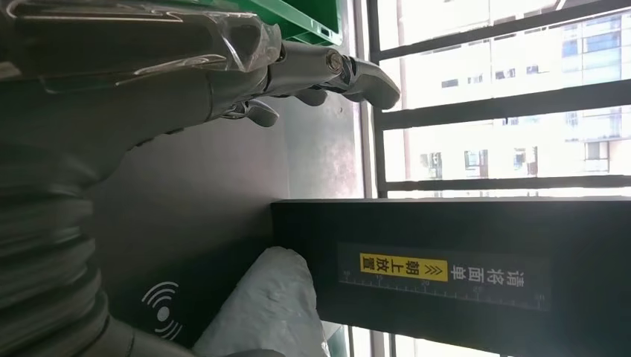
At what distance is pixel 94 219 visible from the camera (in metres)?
0.255

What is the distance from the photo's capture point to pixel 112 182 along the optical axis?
0.271 meters
